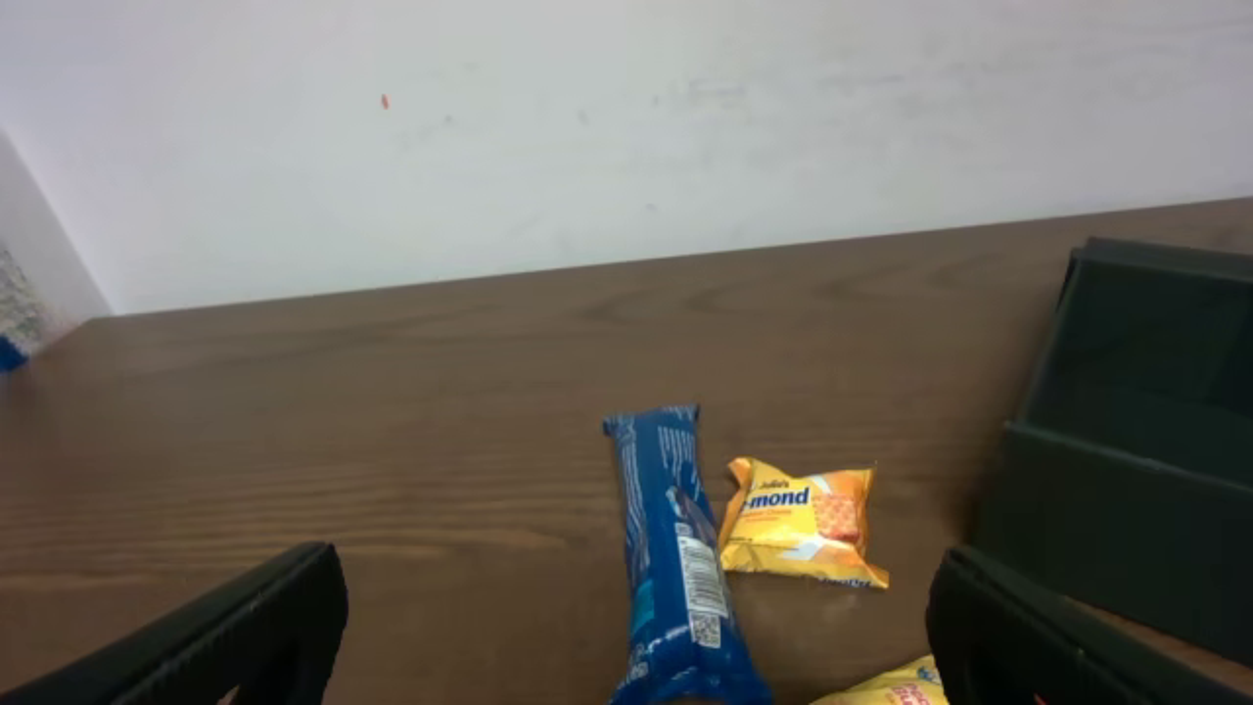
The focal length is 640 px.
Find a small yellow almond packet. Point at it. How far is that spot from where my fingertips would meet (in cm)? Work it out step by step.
Where the fingertips would meet: pixel (624, 579), depth ~ 9.5 cm
Small yellow almond packet: pixel (793, 525), depth ~ 27.7 cm
Ahead = object depth - fingertip depth = 27.7 - 9.5 = 18.2 cm
Right of the fingertips ~ 7.2 cm
Down from the fingertips ~ 4.1 cm
Distance = sqrt(ahead**2 + right**2 + down**2) = sqrt(18.2**2 + 7.2**2 + 4.1**2) = 20.0 cm
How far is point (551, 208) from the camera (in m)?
0.59
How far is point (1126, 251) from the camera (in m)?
0.35
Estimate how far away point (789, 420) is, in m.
0.38
